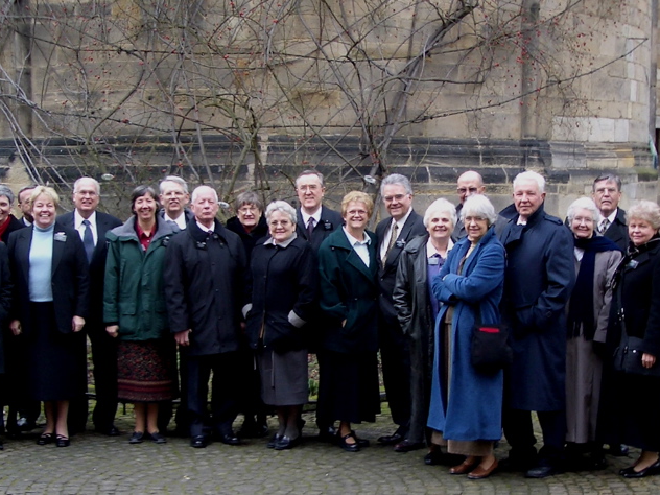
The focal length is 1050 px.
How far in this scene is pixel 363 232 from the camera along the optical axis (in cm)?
702

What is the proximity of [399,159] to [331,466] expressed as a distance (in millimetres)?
5543

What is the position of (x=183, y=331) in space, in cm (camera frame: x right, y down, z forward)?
(-97, 56, 693)

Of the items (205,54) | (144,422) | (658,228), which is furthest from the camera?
(205,54)

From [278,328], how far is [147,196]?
51.5 inches

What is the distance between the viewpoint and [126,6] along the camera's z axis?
37.5 ft

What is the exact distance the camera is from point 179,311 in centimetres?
692

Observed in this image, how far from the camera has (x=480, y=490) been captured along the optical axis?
5.93m

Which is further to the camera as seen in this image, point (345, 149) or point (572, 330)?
point (345, 149)

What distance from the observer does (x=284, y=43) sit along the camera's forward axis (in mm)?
11213

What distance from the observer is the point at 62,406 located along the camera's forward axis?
7146mm

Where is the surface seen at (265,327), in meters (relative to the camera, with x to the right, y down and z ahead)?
(-0.42, 0.53, 6.90)

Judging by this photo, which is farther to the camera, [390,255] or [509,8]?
[509,8]

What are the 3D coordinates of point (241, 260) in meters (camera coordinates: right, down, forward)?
(-0.60, 0.09, 7.15)

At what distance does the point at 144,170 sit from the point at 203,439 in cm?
482

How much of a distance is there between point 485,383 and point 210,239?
84.3 inches

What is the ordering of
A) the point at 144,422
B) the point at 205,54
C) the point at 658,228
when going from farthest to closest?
the point at 205,54
the point at 144,422
the point at 658,228

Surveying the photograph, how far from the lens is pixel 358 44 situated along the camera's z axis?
1110 centimetres

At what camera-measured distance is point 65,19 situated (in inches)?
458

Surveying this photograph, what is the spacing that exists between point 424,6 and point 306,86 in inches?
61.8

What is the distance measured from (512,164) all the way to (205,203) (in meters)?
5.70

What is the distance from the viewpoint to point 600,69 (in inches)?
513

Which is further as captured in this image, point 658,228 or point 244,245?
point 244,245
